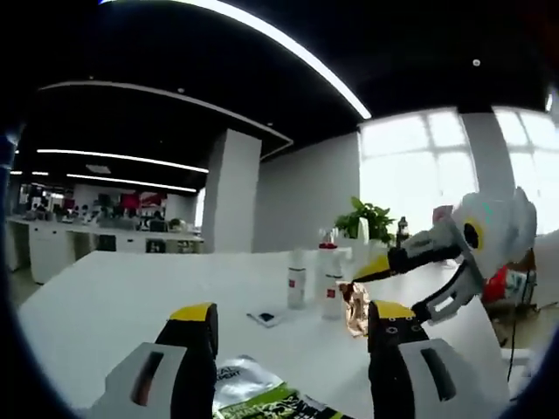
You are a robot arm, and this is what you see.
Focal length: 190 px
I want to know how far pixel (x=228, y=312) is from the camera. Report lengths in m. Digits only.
0.30

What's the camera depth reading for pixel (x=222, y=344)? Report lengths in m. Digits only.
0.19

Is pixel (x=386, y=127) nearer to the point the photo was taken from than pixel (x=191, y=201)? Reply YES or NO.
YES.

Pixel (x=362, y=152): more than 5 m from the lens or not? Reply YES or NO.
NO.

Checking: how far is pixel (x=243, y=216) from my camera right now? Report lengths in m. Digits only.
2.92

